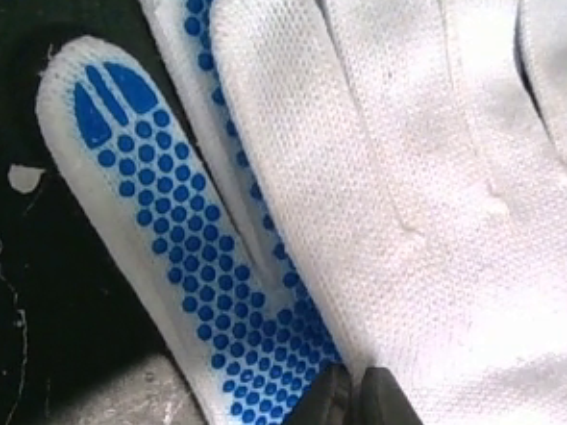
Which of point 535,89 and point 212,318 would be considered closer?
point 212,318

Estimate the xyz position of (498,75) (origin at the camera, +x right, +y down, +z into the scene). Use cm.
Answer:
(5.0, -3.1, 17.3)

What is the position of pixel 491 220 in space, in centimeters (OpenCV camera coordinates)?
(4.6, 0.2, 16.4)

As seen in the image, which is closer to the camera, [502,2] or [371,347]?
[371,347]

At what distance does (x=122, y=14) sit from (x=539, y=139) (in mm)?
96

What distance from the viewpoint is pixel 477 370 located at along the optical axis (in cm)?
16.3

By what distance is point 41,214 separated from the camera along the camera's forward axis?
0.142 m

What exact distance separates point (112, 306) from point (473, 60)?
0.094m

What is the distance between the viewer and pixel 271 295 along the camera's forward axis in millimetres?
158

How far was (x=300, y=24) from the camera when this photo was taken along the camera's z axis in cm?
14.8

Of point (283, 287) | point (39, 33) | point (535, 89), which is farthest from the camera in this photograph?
point (535, 89)

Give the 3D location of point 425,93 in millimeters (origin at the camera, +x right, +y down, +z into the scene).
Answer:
(30, -25, 161)

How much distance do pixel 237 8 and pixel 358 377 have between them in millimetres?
74

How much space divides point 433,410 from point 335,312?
0.111 ft

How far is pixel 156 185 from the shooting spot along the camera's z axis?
5.71 inches

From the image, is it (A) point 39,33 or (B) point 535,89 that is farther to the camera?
(B) point 535,89

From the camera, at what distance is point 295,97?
0.147m

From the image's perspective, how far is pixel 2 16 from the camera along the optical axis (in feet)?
0.440

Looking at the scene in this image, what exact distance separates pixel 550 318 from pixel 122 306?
0.098 m

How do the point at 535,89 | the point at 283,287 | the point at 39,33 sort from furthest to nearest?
the point at 535,89, the point at 283,287, the point at 39,33

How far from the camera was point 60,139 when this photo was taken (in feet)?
0.448

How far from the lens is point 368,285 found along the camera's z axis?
148mm
